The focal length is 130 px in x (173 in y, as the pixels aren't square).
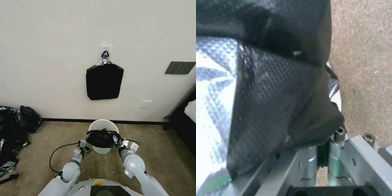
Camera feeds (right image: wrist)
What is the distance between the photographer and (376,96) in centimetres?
27.9

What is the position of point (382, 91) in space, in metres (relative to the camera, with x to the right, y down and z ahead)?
(0.194, -0.011, 0.275)

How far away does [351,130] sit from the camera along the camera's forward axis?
0.289m

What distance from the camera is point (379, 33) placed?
0.294m

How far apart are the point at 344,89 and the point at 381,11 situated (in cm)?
16.6

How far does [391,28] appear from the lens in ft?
0.932

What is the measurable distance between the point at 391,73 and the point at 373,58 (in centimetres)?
4.5

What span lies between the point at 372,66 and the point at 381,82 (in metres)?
0.033

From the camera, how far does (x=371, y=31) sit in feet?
0.997

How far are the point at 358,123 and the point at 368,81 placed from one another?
0.076m

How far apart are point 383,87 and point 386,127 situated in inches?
2.56

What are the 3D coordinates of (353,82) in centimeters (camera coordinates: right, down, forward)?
(14.2, -2.8, 30.6)

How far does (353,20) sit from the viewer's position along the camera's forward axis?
0.328 m

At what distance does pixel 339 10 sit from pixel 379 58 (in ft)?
0.480

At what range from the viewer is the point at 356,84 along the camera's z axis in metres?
0.302

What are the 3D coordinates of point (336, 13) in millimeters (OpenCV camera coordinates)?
(116, -175, 354)

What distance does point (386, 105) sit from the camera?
0.267 meters

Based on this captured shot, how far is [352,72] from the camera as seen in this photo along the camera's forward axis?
1.016 feet
